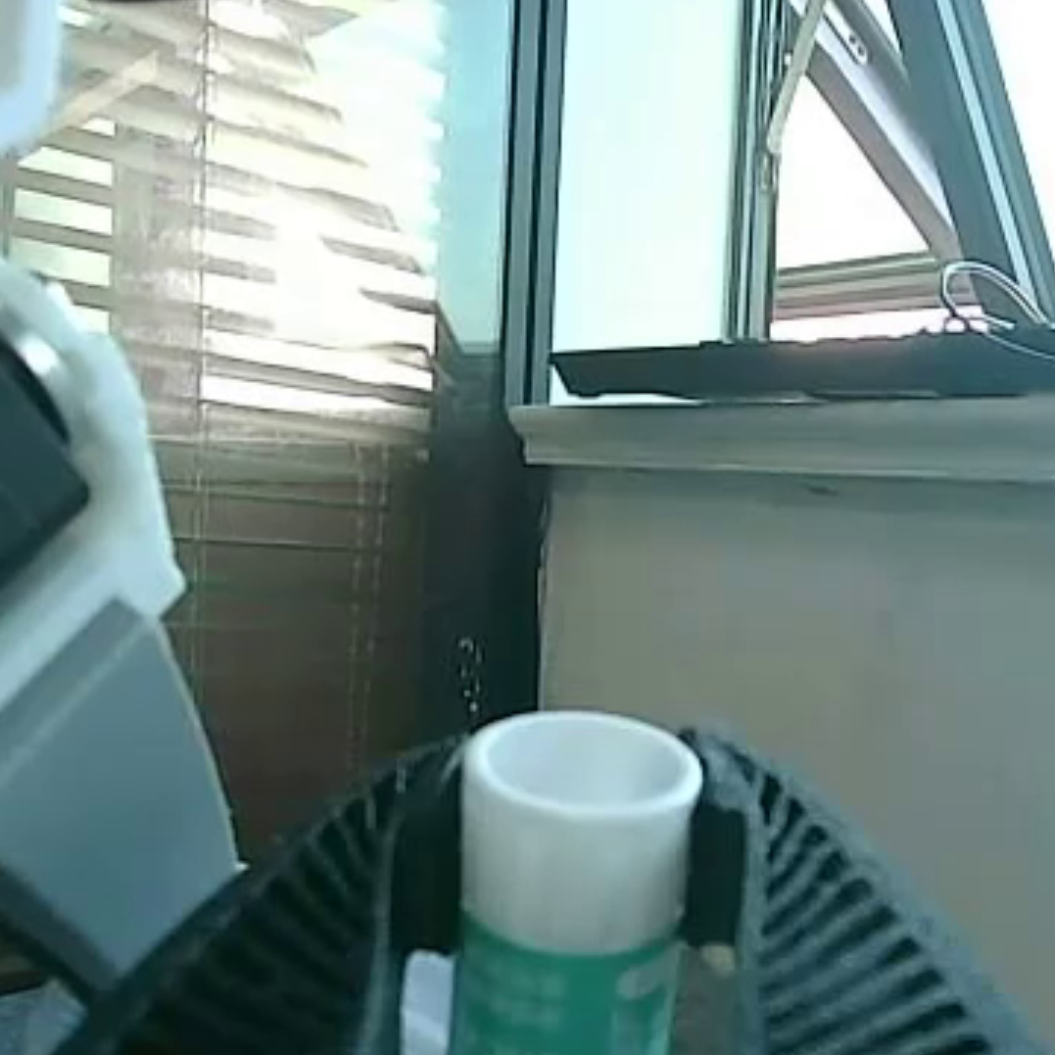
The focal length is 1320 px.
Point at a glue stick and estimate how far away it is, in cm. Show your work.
Position in the image: (571, 991)
Edge pixels: (454, 966), (677, 978)
Size in the image = √((677 − 454)² + (978 − 966)²) = 223 px
True size ≈ 1.9 cm
Distance = focal length × true size / size in the image = 1320 × 1.9 / 223 = 11.2 cm
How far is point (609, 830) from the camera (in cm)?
10.9
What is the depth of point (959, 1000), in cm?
9.1
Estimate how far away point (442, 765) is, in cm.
12.1
